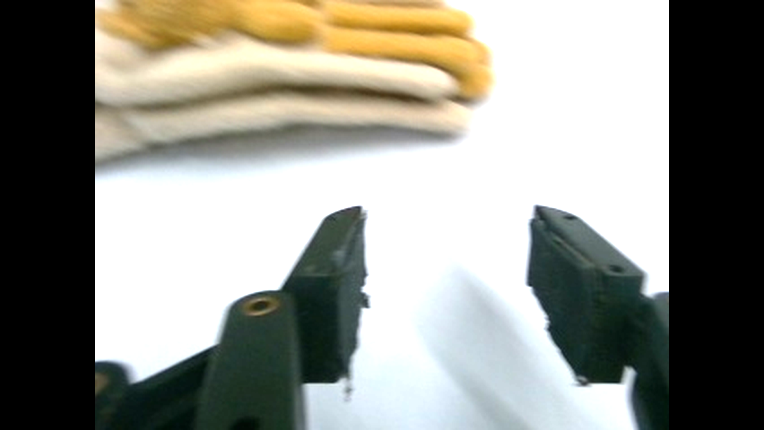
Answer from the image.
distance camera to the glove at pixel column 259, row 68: 16.2 centimetres
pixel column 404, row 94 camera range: 17.7 centimetres
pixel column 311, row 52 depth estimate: 16.6 centimetres
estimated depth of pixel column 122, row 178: 17.9 centimetres
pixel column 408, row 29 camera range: 18.1 centimetres
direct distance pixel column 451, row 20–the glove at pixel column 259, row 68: 9.0 centimetres
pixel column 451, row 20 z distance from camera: 18.0 centimetres
